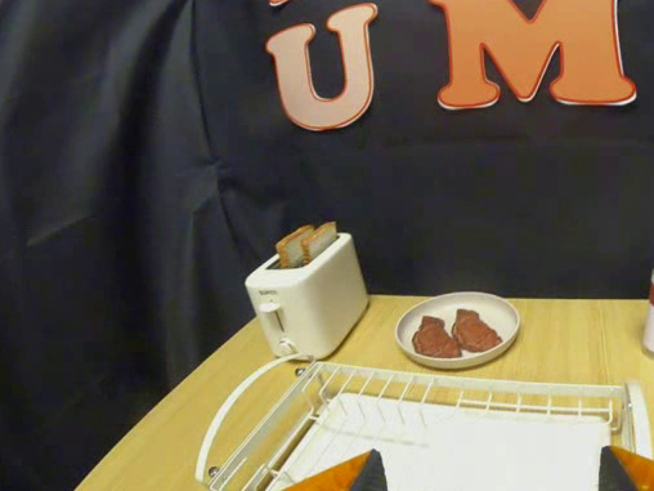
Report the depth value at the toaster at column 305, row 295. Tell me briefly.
24.9 inches from the camera.
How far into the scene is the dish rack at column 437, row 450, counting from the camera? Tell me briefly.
Roughly 16.1 inches.
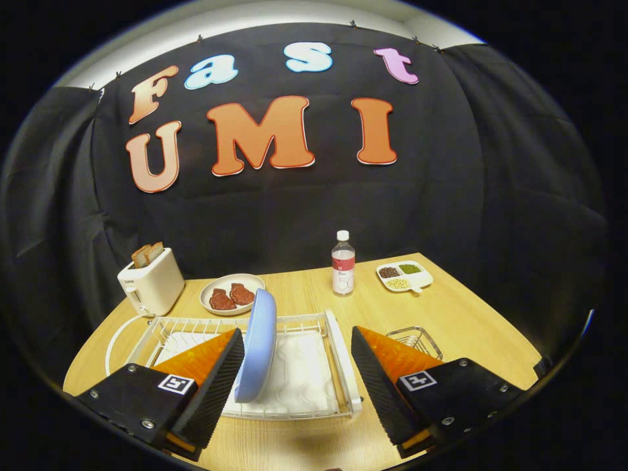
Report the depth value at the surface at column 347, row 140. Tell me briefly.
26.6 inches from the camera.
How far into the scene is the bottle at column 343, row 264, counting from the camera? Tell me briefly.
Roughly 20.9 inches.
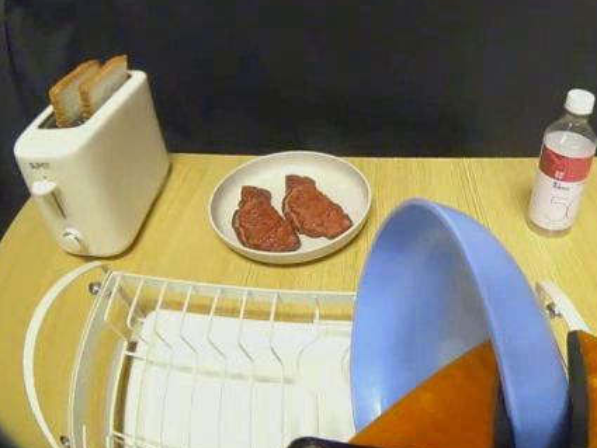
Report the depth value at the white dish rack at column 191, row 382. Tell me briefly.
15.7 inches from the camera.
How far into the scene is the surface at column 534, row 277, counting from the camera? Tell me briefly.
Roughly 17.3 inches.
